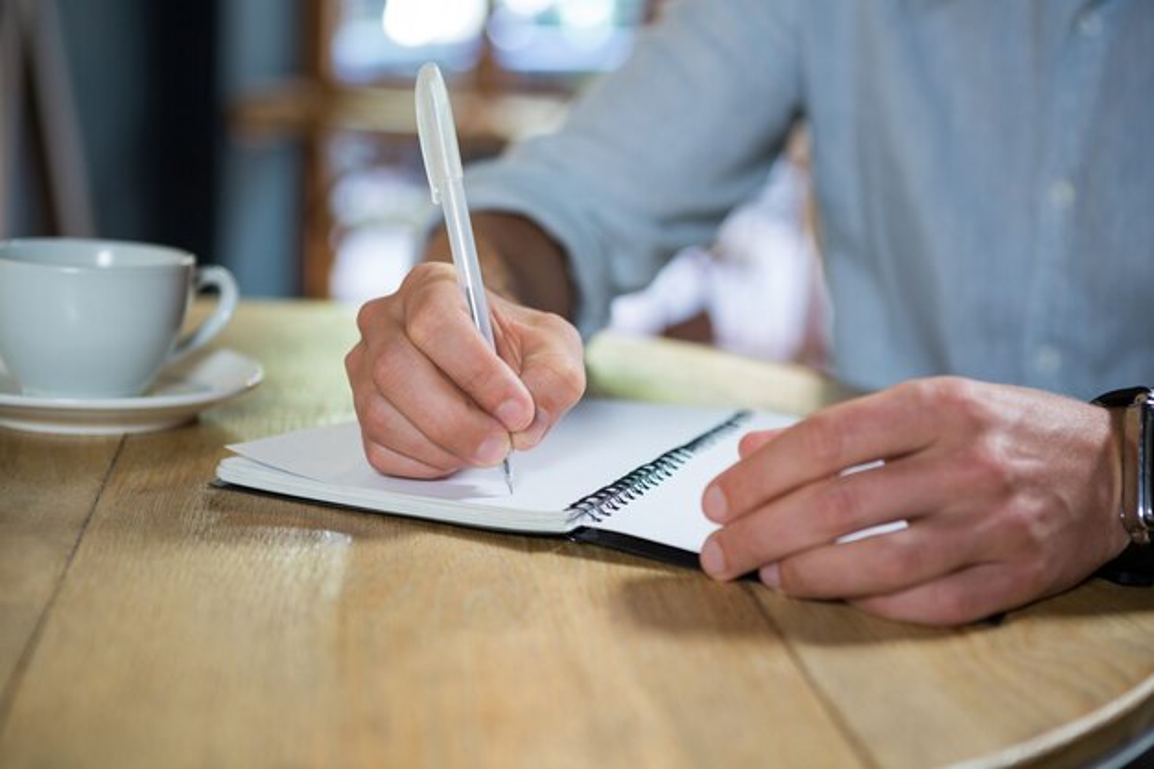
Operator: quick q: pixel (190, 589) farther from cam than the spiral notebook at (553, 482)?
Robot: No.
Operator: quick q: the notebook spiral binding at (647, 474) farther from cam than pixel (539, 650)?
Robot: Yes.
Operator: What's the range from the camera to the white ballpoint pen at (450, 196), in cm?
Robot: Seen from the camera, the white ballpoint pen at (450, 196) lies at a depth of 65.9 cm.
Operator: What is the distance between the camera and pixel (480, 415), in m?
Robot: Pixel (480, 415) is at a depth of 0.646 m.
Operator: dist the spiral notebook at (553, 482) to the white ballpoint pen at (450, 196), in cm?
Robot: The vector from the spiral notebook at (553, 482) to the white ballpoint pen at (450, 196) has a length of 10.0 cm.
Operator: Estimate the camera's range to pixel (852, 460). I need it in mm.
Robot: Pixel (852, 460) sits 575 mm from the camera.
